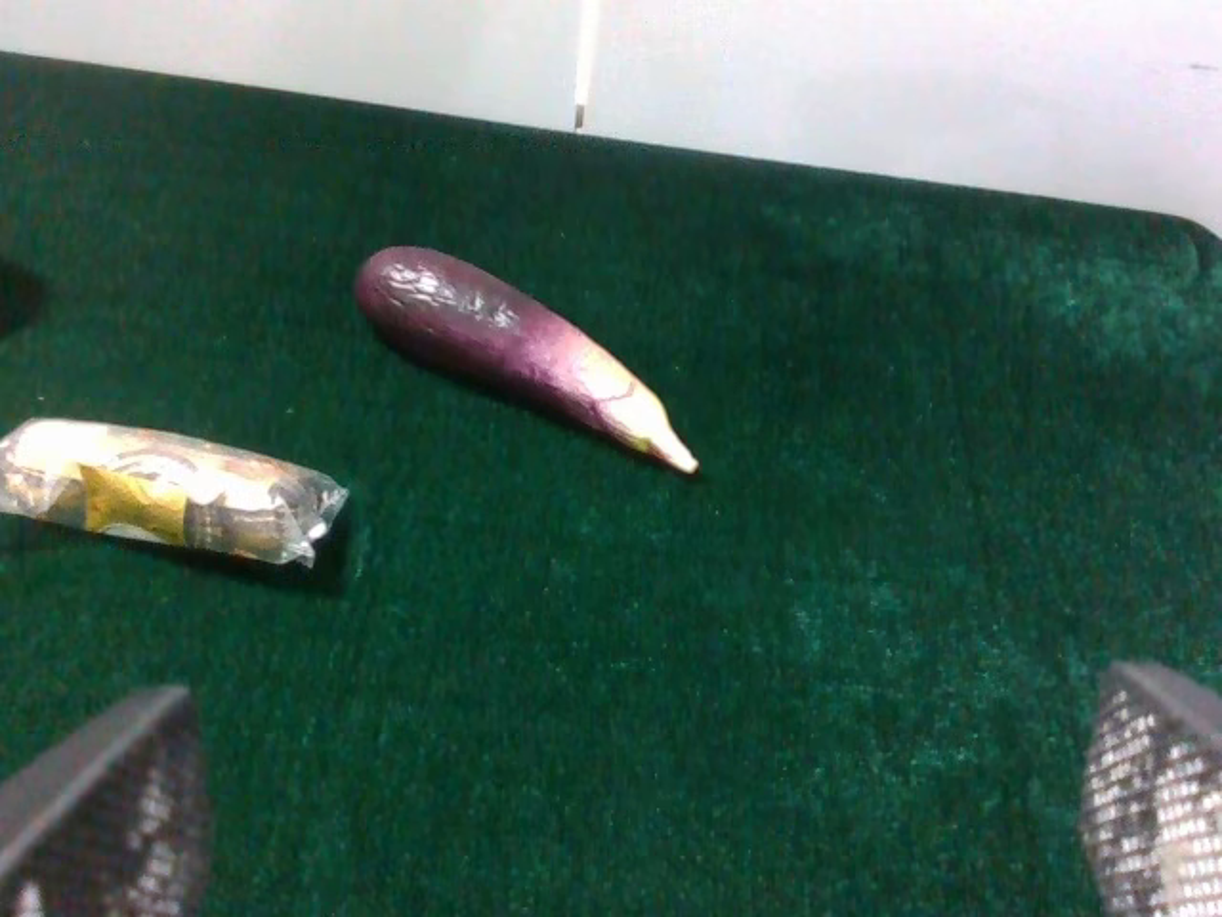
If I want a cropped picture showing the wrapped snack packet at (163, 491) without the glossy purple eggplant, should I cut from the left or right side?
right
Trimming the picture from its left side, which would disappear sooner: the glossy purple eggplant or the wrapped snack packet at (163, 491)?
the wrapped snack packet
